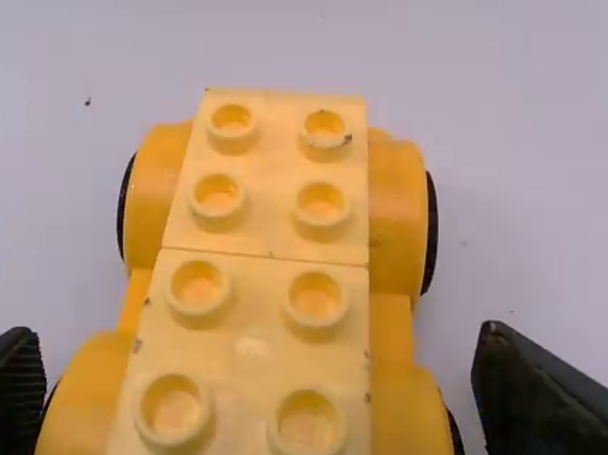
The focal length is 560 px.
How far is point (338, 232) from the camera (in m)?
0.076
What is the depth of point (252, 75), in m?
0.170
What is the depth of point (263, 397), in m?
0.061
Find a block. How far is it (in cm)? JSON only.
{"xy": [245, 389], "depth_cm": 6.2}
